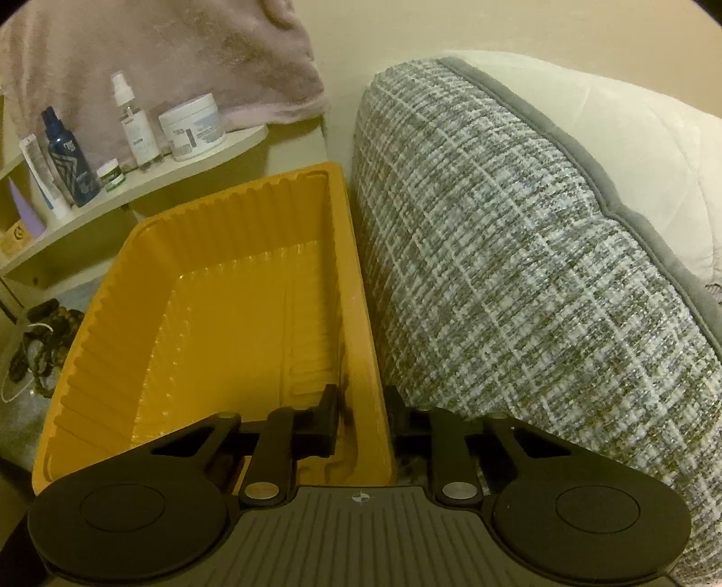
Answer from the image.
<question>How far into the scene is pixel (x=510, y=331), counting from the camera, in centimeters? Just the number.</question>
<answer>11.2</answer>
<question>How far into the scene is pixel (x=454, y=120), counting from the camera, in centimeters? Just the number.</question>
<answer>14.9</answer>
<question>How far into the scene is pixel (x=556, y=379), counting from the camera, in centimeters? Just the number.</question>
<answer>9.5</answer>
<question>How far into the scene is pixel (x=150, y=197), counting from the camera, in centimeters? Just the number.</question>
<answer>31.6</answer>
<question>How far into the scene is pixel (x=464, y=138), counting from the camera, in centimeters? Just the number.</question>
<answer>14.3</answer>
<question>How far into the scene is pixel (x=422, y=105), counting from the camera, in centimeters? Just the number.</question>
<answer>16.3</answer>
<question>Tell me how far it is between pixel (x=150, y=197) and pixel (x=510, y=331). Use centimeters. Just the number.</question>
<answer>38.4</answer>
<question>Estimate depth: pixel (x=629, y=351). Use centimeters. Just the number.</question>
<answer>7.8</answer>
